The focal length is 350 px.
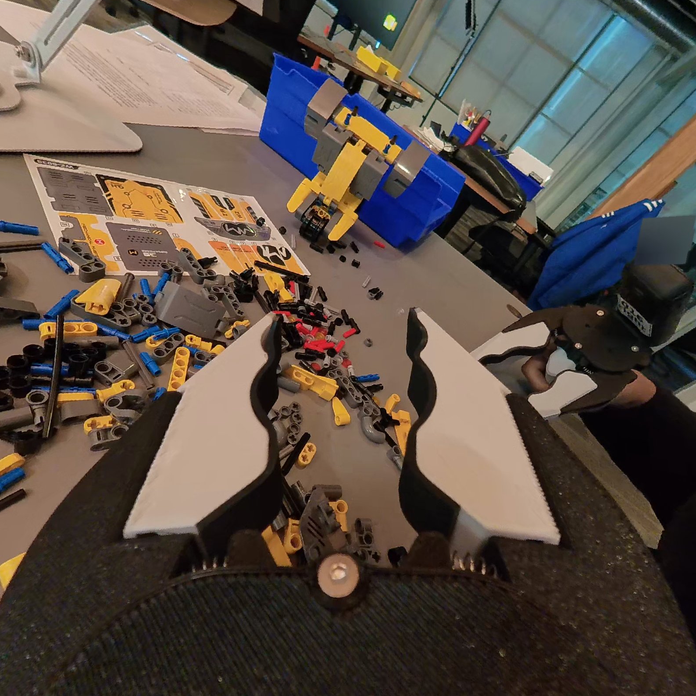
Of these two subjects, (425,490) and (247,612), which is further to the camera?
(425,490)

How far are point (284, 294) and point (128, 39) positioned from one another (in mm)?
529

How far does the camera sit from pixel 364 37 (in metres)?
4.999

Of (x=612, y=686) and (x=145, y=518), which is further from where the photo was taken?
(x=145, y=518)

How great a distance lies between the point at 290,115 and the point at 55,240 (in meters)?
0.380

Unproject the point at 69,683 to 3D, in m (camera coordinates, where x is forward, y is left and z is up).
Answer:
(0.041, 0.033, -0.040)

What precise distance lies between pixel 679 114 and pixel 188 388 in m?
7.127

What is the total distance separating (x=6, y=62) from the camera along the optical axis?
12.21 inches

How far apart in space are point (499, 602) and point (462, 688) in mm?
12

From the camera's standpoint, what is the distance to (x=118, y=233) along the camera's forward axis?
0.825 feet

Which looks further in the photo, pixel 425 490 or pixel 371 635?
pixel 425 490

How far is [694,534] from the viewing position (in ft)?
0.811

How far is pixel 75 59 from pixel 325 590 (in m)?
0.571

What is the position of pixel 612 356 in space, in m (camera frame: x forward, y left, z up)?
(0.316, -0.234, -0.008)

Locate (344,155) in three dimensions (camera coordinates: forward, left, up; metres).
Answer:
(0.359, 0.005, 0.194)

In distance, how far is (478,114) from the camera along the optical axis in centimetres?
224.8

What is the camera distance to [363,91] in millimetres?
4553

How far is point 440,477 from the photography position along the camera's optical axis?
0.071 meters

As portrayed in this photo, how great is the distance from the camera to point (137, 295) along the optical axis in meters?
0.214

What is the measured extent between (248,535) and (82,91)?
484mm

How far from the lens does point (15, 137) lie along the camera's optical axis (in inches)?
10.15
